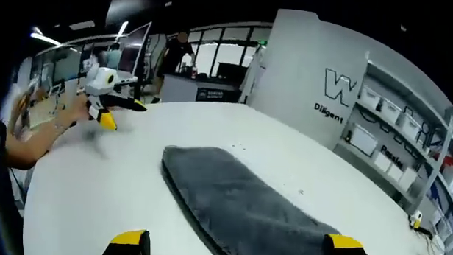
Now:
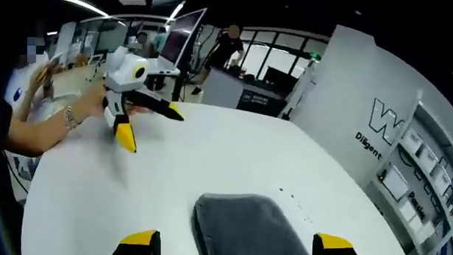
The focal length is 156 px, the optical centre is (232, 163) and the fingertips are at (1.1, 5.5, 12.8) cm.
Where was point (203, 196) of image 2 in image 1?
[168, 146]
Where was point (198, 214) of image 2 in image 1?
[164, 160]
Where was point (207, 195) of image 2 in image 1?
[171, 146]
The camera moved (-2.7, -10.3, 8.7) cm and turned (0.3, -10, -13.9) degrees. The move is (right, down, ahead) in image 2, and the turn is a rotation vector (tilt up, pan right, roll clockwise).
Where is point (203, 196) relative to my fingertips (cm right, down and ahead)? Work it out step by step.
In image 1: (168, 146)
Lens distortion: small
Without the rotation = (168, 146) rotated by (-0.3, 10, 13.9) degrees = (203, 137)
Parallax in y = 137 - 196 = -59 px
Pixels from centre = 137 - 163 = -26 px
Depth = (focal length * move down - pixels from centre * move ahead) / parallax = (156 * (-10.3) - (-26) * 8.7) / (-59) = (-1606.8 - (-226.2)) / (-59) = -1380.6 / (-59) = 23.4 cm
Right of the camera ~ -4.5 cm
Down from the camera ~ 5.0 cm
Offset = (right, down, depth) - fingertips = (-4.5, 5.0, 23.4) - (1.1, 5.5, 12.8) = (-5.6, -0.5, 10.6) cm
Between the fingers? no
